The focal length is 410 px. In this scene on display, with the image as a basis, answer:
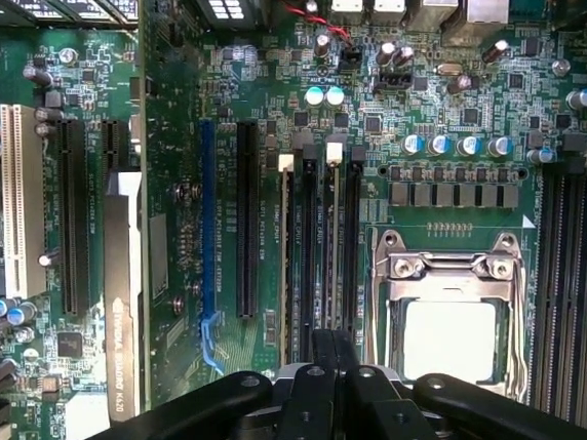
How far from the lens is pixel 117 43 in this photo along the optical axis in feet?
0.611

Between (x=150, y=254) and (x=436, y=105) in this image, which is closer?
(x=150, y=254)

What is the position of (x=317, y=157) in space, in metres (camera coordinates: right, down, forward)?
(0.010, -0.027, 0.173)

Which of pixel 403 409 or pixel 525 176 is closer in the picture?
pixel 403 409

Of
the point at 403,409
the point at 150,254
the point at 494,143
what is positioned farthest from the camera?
the point at 494,143

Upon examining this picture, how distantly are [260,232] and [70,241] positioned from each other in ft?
0.284

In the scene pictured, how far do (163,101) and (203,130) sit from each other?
4.9 centimetres

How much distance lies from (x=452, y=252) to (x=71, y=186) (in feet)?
0.587

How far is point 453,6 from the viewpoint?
15.7 cm

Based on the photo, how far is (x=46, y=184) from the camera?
0.622ft

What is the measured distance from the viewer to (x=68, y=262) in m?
0.187

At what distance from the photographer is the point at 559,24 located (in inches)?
7.06

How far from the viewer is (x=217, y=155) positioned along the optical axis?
18.9cm

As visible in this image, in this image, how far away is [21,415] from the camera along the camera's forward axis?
0.200m

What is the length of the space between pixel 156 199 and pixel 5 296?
0.121 m

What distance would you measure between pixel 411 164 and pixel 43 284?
0.592ft

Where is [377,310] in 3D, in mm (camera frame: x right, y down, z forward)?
(40, 43, 190)

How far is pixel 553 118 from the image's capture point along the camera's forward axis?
0.186 m

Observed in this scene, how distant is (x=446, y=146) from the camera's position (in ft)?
0.601

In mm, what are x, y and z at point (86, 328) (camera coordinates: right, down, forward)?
(-100, 53, 197)

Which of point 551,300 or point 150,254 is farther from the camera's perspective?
point 551,300

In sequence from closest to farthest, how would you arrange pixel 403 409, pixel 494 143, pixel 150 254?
pixel 403 409 → pixel 150 254 → pixel 494 143

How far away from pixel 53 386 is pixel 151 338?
0.112 meters
